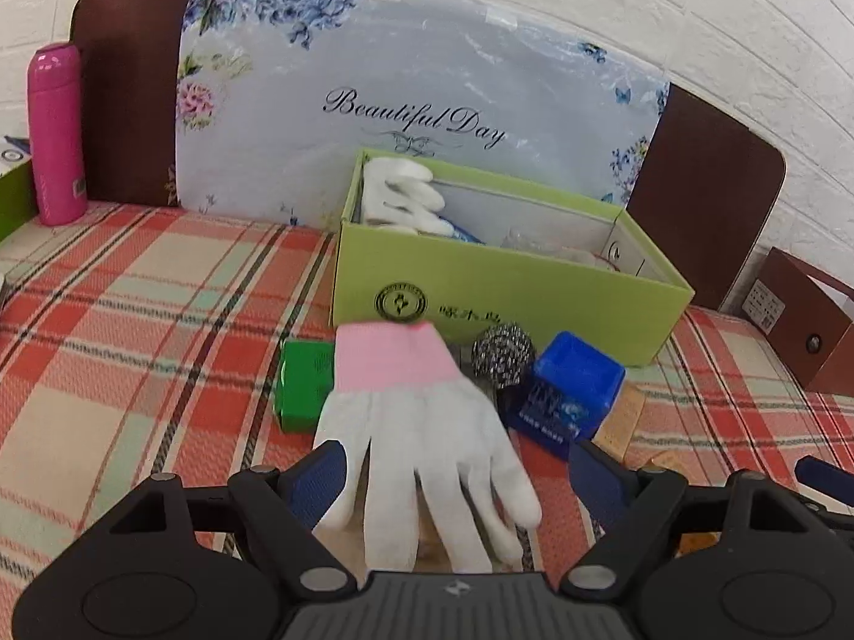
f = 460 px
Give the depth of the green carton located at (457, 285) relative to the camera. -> 30.5 centimeters
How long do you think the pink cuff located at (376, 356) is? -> 7.2 centimeters
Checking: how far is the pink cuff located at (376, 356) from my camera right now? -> 27.0 centimeters
